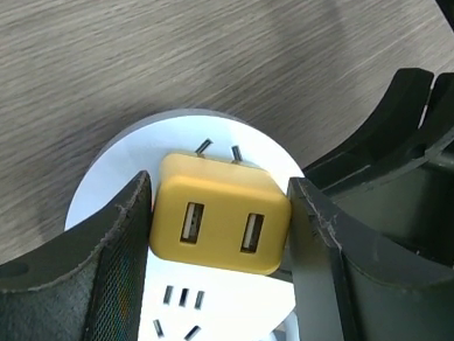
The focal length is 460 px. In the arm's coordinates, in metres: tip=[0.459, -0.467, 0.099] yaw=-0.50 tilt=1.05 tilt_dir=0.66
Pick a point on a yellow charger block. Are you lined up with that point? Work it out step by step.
Yellow charger block: pixel (222, 213)
Where the gripper would land, going straight down: (224, 183)
Gap right in the image ≈ -0.010 m
Gap up in the image ≈ -0.008 m
Image right, in the arm's axes = (cos(yaw), sin(yaw)) = (cos(-0.50), sin(-0.50)) = (0.878, -0.479)
Image up, in the arm's axes = (-sin(yaw), cos(yaw)) = (0.479, 0.878)
Move = gap right × image right + gap up × image up = -0.010 × (0.878, -0.479) + (-0.008) × (0.479, 0.878) = (-0.013, -0.002) m
Goal = tip + move = (0.459, -0.467) + (-0.013, -0.002) = (0.446, -0.469) m
Distance to move = √((-0.013)² + (-0.002)²) = 0.013 m
Lined up (within 0.02 m)? 0.013 < 0.02, so yes
